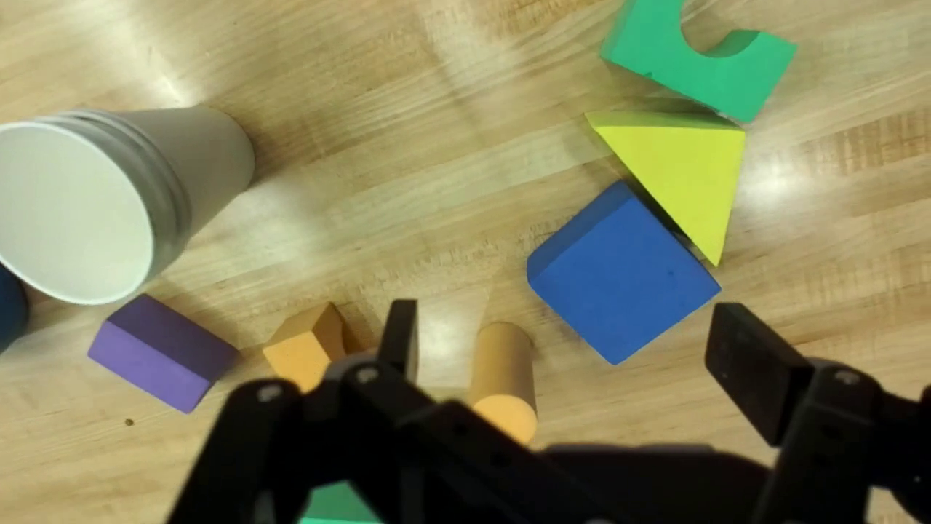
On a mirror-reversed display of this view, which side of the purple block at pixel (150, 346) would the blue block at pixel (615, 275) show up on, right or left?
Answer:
Left.
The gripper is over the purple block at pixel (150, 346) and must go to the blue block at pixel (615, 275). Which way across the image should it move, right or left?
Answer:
Right.
